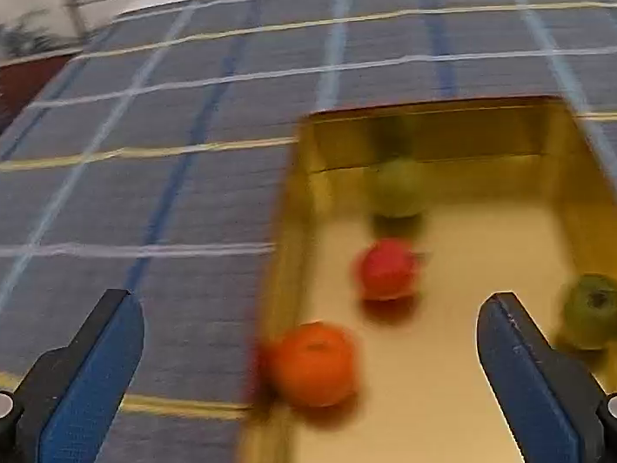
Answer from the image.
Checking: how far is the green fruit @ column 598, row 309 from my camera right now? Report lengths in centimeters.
The depth is 21.2cm.

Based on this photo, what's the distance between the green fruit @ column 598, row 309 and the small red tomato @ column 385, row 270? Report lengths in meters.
It comes to 0.107m.

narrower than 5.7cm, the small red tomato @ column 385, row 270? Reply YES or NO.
YES

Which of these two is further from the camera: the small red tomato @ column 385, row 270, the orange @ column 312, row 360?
the small red tomato

